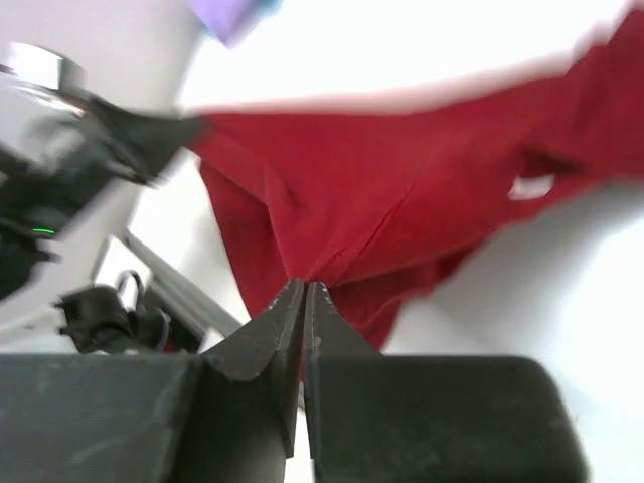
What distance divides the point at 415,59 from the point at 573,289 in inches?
12.40

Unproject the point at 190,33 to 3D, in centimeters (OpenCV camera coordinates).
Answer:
(-26.8, -43.5, 79.4)

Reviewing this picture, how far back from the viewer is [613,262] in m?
0.305

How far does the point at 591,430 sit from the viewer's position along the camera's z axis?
0.288 meters

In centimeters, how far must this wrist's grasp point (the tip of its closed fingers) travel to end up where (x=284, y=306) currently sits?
3.5

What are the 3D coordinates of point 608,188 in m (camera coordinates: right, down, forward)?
(0.235, -0.048, 0.320)

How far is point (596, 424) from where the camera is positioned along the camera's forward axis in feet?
0.943

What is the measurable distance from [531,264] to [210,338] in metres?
0.425

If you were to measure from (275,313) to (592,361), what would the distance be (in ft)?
0.982

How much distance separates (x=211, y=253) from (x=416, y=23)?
426mm

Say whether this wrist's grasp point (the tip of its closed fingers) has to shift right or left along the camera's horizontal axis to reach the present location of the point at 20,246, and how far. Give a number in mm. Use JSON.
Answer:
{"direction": "left", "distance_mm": 299}

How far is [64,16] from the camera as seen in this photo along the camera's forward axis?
662 mm

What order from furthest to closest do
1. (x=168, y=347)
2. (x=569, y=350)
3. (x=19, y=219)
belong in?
1. (x=168, y=347)
2. (x=19, y=219)
3. (x=569, y=350)

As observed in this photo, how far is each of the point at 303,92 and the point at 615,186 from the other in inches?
16.35

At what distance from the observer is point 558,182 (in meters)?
0.320

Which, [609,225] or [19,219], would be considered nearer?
[609,225]

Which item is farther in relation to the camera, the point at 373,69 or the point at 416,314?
the point at 373,69

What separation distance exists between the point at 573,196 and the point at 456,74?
0.631ft

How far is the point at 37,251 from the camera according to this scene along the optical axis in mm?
415

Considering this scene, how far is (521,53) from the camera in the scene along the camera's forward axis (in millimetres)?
392

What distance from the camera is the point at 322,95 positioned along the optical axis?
55.2 centimetres

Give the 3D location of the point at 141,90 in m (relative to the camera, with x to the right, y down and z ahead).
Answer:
(-0.360, -0.314, 0.778)

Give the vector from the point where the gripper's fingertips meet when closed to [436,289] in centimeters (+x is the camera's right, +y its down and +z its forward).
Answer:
(11.6, 2.4, 23.2)

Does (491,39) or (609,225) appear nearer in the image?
(609,225)

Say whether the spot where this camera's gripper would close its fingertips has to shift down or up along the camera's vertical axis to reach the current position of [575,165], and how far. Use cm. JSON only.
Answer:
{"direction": "up", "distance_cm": 8.2}

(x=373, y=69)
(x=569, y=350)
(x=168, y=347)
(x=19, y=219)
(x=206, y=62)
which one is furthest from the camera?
(x=206, y=62)

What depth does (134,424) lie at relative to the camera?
0.031m
